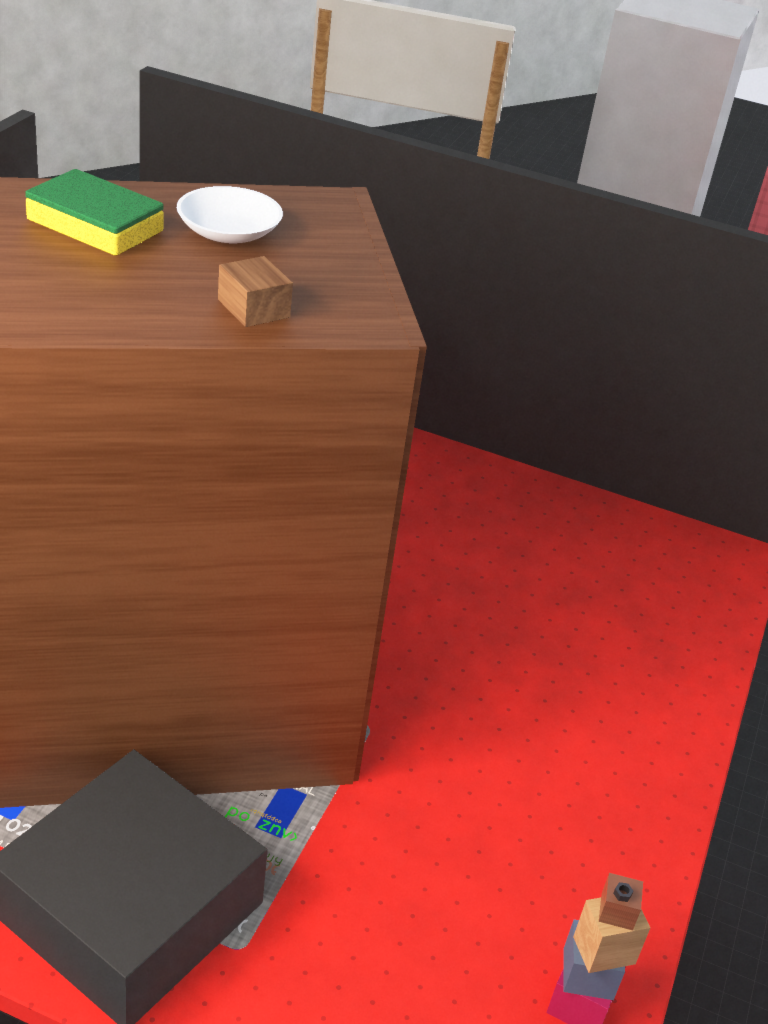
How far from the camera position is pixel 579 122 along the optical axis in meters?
4.640

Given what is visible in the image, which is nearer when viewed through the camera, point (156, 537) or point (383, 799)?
point (156, 537)

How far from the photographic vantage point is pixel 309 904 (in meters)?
1.193

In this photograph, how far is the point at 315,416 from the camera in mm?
1015

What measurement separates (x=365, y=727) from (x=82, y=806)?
10.83 inches

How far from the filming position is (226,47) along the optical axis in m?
3.912

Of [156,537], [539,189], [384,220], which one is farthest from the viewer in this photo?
[384,220]

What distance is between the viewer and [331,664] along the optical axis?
3.914ft

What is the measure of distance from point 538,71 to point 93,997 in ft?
13.650

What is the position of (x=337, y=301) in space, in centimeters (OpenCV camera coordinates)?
(-3.7, -16.6, 103.6)

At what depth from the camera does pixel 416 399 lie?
102.7 centimetres

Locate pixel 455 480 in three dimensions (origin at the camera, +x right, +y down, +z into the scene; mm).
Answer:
(94, -41, 1724)

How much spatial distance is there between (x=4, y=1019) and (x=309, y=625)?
991 millimetres

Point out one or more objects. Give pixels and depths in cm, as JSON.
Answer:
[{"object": "bowl", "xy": [229, 213], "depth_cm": 112.4}]

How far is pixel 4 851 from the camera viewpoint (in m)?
1.105

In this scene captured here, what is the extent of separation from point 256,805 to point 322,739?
0.310ft

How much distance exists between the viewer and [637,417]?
1.666 metres

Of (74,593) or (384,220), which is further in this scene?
(384,220)
